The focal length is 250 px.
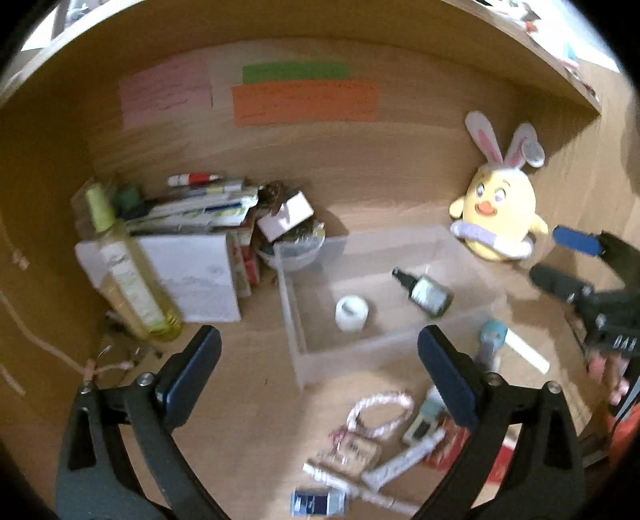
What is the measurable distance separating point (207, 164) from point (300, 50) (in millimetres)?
215

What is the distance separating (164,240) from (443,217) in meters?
0.500

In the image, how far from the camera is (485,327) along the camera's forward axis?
0.259m

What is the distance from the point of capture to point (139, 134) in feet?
0.843

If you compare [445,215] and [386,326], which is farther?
[445,215]

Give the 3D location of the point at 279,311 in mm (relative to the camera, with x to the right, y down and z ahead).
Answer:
(-54, 72, 322)

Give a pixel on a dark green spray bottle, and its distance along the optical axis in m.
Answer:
[428,293], 0.293 m

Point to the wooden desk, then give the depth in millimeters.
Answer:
[249, 383], 240 millimeters

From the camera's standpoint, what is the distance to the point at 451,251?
33.2 cm

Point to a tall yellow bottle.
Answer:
[128, 277]

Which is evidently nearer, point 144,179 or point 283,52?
point 283,52

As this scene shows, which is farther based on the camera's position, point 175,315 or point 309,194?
point 309,194

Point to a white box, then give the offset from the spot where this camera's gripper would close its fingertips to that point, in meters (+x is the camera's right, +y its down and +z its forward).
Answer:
(284, 214), offset (-0.046, -0.094, 0.192)

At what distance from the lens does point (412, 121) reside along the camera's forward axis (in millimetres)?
336

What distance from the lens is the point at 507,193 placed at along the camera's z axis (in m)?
0.311

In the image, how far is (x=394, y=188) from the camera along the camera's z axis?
41.1cm

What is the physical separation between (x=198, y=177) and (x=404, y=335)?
335 mm

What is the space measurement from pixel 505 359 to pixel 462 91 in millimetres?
434

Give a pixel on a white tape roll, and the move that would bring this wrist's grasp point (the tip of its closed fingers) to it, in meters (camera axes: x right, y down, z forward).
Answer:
(351,314), offset (0.038, 0.033, 0.157)

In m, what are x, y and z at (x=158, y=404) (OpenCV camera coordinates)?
(-0.052, 0.047, 0.056)

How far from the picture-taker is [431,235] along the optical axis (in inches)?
13.83

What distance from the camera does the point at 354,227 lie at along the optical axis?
0.445 metres
